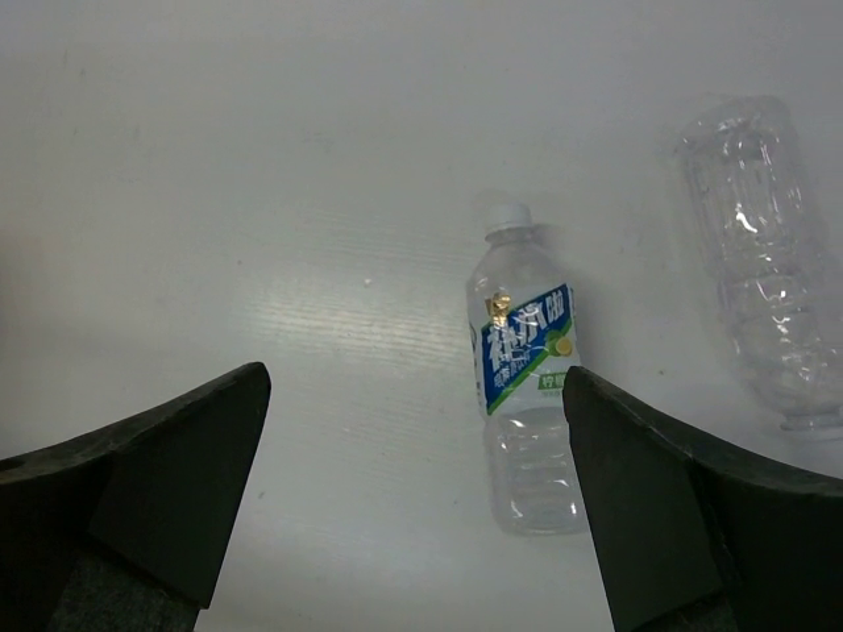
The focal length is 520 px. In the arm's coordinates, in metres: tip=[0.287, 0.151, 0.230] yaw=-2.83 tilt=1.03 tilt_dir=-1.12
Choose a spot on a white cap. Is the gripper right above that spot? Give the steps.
White cap: pixel (505, 216)
Spot straight below the gripper: (485, 383)
Offset right in the picture: about 0.012 m
Offset up in the picture: about 0.104 m
Picture right, in the arm's axes = (cos(yaw), sin(yaw)) = (cos(-2.83), sin(-2.83)) = (-0.952, -0.307)
Picture up, in the arm's axes = (-sin(yaw), cos(yaw)) = (0.307, -0.952)
Move = offset right * picture right + offset up * picture up = 0.012 * (-0.952, -0.307) + 0.104 * (0.307, -0.952) = (0.021, -0.103) m
New position = tip + move = (0.287, 0.151) + (0.021, -0.103) = (0.308, 0.048) m
Length of the move = sqrt(0.021^2 + (-0.103)^2) = 0.105 m
Lined up (within 0.02 m)? 0.105 >= 0.02, so no
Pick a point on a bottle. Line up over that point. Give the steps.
Bottle: pixel (519, 296)
Spot straight below the gripper: (485, 383)
Offset right in the picture: about 0.021 m
Offset up in the picture: about 0.049 m
Picture right, in the arm's axes = (cos(yaw), sin(yaw)) = (cos(-2.83), sin(-2.83)) = (-0.952, -0.307)
Picture up, in the arm's axes = (-sin(yaw), cos(yaw)) = (0.307, -0.952)
Move = offset right * picture right + offset up * picture up = 0.021 * (-0.952, -0.307) + 0.049 * (0.307, -0.952) = (-0.005, -0.053) m
New position = tip + move = (0.287, 0.151) + (-0.005, -0.053) = (0.282, 0.098) m
Length of the move = sqrt((-0.005)^2 + (-0.053)^2) = 0.053 m
Lined up before moving (within 0.02 m)? 0.053 >= 0.02, so no
